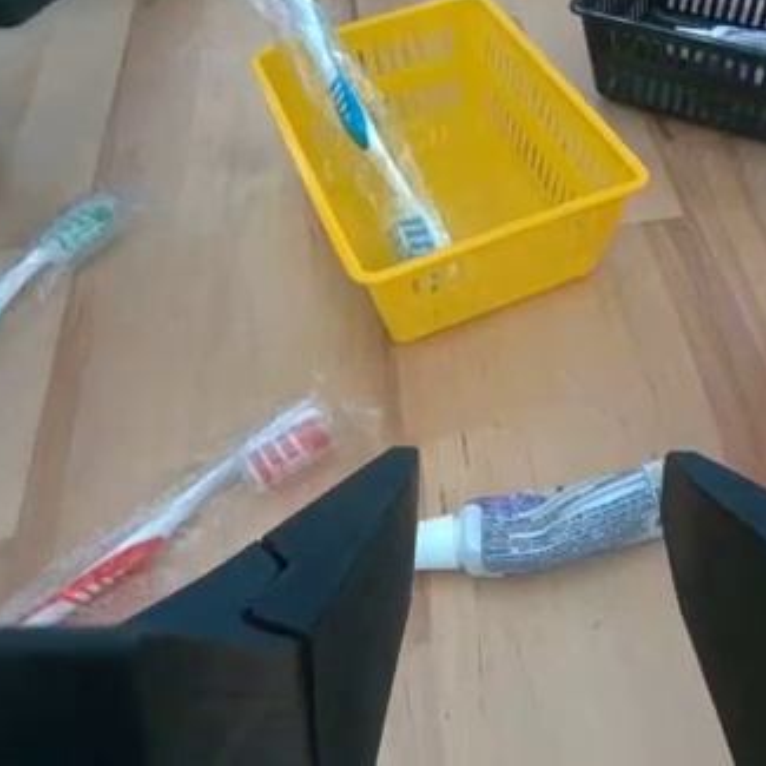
**Does the hand have to go higher or lower in its camera image to point at the toothpaste located at (529,531)? Use a full sentence.**
To point straight at the toothpaste located at (529,531), the robot's hand shifts in its camera picture down.

**In gripper-forward terms, how far away is the toothpaste located at (529,531) from the tips? Give it in inches. Use a full sentence.**
Looking down the gripper's axis, the fingertips are behind the toothpaste located at (529,531) by 4.2 inches.

